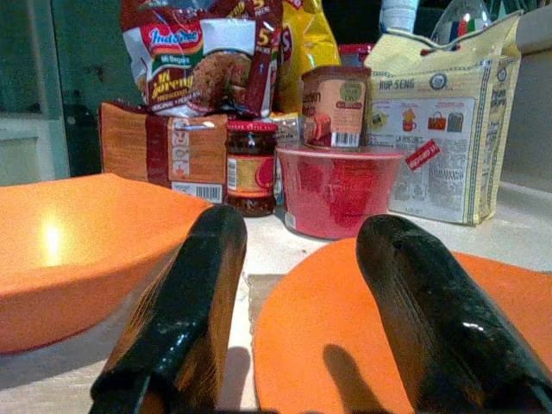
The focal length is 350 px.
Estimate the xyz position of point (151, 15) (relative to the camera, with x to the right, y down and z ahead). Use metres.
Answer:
(-0.145, -0.215, 0.407)

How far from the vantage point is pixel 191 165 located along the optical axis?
0.437 m

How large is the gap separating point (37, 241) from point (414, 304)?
0.858 ft

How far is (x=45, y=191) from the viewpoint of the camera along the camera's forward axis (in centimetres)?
26.3

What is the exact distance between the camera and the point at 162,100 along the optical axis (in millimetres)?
418

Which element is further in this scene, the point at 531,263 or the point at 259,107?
the point at 259,107

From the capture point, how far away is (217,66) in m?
0.407

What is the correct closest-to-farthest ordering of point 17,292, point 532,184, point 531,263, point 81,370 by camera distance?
point 17,292 → point 81,370 → point 531,263 → point 532,184

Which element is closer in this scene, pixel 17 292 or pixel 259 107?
pixel 17 292

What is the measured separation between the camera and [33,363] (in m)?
0.157

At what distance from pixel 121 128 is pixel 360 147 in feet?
0.934

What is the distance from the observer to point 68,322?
15.6cm

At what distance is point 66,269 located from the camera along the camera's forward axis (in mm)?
123

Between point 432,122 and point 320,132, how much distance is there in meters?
0.134

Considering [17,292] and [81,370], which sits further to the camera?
[81,370]

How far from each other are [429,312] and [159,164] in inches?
16.31

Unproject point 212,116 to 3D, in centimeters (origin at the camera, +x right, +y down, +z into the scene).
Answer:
(-7.9, -10.6, 43.7)

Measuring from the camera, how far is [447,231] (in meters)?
0.373

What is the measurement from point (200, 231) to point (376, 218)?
4.8 cm

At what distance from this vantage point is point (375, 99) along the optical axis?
423 millimetres

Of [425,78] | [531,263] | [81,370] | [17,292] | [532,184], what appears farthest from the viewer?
[532,184]

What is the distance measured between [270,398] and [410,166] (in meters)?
0.351

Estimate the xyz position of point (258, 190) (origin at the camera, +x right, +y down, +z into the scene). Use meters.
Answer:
(-0.021, -0.013, 0.399)
